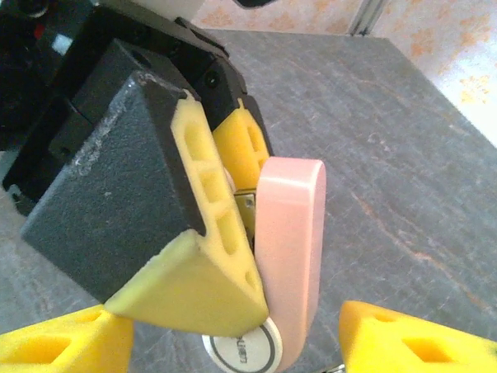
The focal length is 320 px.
Centering the claw on the rounded white lid means moving it 0 centimetres right and 1 centimetre down.
The photo places the rounded white lid at a depth of 9 centimetres.
